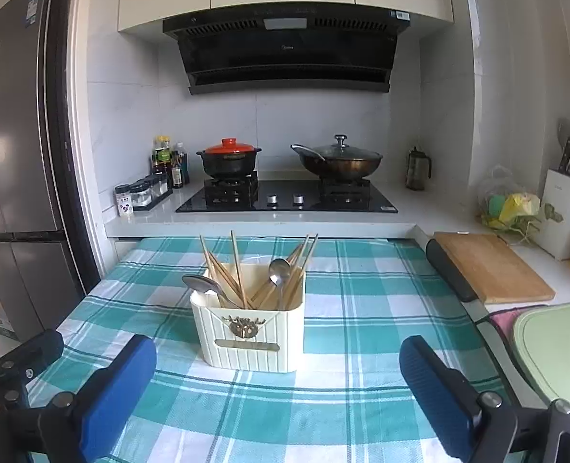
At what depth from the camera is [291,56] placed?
3.436 feet

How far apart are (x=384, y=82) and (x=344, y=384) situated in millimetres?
1179

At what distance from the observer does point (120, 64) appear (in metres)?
0.882

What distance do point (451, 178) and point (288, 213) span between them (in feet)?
2.101

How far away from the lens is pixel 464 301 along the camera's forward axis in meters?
0.505

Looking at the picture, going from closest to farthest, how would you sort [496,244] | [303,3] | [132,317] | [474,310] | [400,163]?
1. [474,310]
2. [132,317]
3. [496,244]
4. [303,3]
5. [400,163]

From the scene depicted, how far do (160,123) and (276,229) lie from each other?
899mm

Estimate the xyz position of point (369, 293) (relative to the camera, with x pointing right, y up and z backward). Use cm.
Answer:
(18.4, -13.3, -61.6)

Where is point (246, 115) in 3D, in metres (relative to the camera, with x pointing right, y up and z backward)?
(-0.173, 0.537, -1.290)

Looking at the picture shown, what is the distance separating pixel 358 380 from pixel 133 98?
4.073 ft

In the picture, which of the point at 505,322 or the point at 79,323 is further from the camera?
the point at 79,323

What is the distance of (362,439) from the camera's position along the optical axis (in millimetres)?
302

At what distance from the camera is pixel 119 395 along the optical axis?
0.080m

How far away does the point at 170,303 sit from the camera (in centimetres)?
58.6

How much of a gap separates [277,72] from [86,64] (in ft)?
2.465

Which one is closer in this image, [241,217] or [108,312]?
[108,312]

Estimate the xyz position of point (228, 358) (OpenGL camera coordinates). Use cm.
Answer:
(-8.6, -19.2, -41.5)

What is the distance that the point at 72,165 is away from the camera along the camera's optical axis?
74.4cm

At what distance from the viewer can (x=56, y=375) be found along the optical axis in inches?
14.15

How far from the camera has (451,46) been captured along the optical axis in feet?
2.707

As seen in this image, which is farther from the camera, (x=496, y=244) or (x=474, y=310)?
(x=496, y=244)

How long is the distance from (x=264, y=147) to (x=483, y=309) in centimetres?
114.0

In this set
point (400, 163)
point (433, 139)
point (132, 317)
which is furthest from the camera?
point (400, 163)
